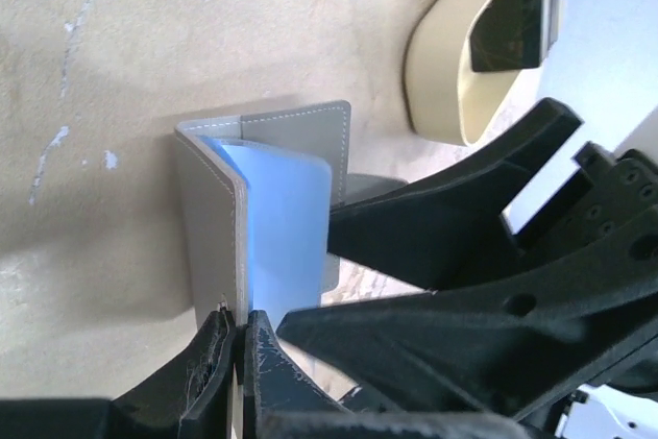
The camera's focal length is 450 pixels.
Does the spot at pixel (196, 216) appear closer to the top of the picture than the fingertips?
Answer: Yes.
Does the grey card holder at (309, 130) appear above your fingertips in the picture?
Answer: Yes.
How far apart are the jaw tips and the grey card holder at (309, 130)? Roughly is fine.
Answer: 0.09 meters.
